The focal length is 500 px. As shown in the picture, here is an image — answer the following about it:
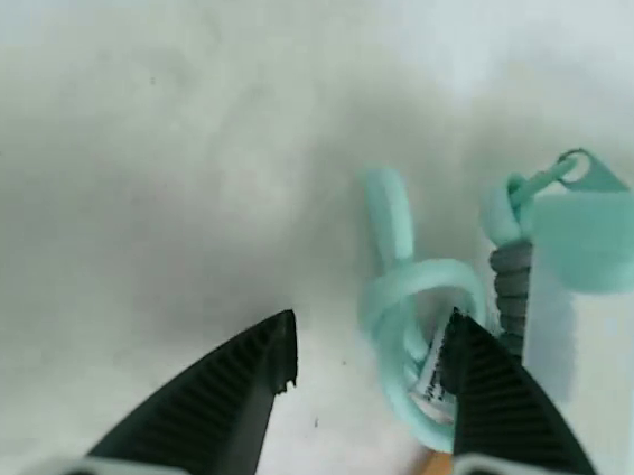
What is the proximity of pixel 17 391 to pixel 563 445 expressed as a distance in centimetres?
12.6

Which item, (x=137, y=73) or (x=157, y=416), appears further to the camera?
(x=137, y=73)

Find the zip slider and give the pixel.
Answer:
[578, 224]

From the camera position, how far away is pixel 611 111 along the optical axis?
0.557 feet

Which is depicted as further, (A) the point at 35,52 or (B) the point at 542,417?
(A) the point at 35,52

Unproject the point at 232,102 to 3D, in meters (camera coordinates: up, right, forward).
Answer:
(0.036, -0.023, 0.137)

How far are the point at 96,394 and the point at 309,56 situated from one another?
0.11 meters

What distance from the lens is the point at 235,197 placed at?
0.457 ft

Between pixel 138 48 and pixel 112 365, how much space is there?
8.3cm

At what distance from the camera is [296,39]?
140 mm

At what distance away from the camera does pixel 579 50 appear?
0.540 ft

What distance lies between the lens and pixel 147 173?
0.436 feet

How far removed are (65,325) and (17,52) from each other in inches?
2.69

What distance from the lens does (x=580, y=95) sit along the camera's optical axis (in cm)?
16.6

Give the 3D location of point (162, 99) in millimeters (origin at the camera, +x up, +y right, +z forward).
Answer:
(36, -40, 132)

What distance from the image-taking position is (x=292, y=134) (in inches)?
5.58

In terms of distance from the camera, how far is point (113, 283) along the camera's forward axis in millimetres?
133
